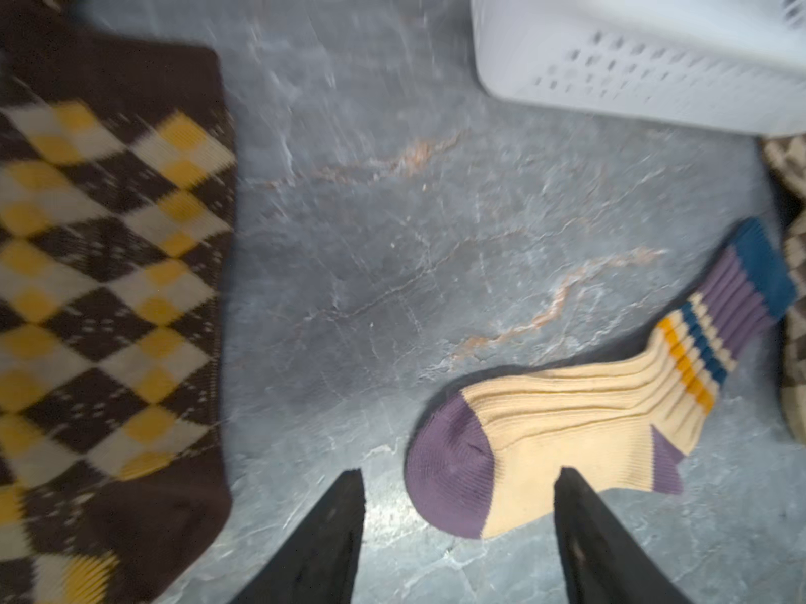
Operator: If the gripper's shell got scuffed by the dark-brown argyle sock at (100, 204), which side, left or right in the camera's view, would the scuff least likely be on?
Robot: Right.
Operator: Hit the basket at (607, 45) from its right side, as seen in the image: would it move toward the picture's middle?
Robot: Yes.
